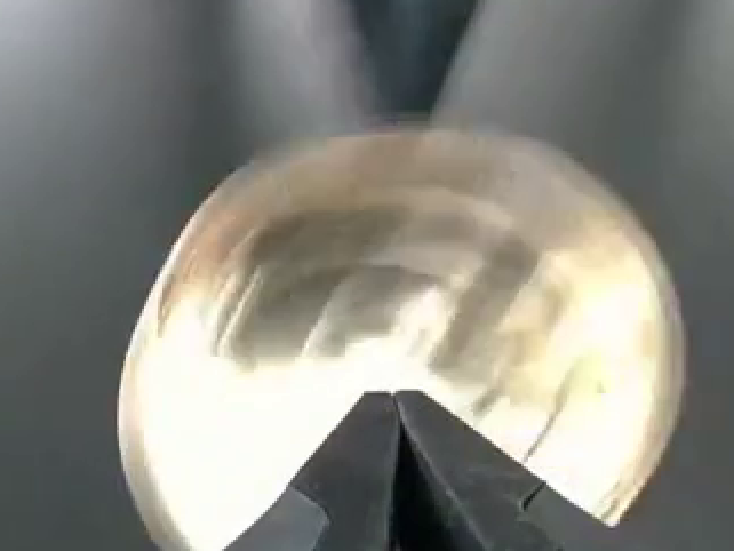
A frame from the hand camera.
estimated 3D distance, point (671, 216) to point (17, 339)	16.5 centimetres.
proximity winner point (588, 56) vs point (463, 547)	Point (463, 547).
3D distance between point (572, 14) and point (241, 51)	10.4 centimetres.
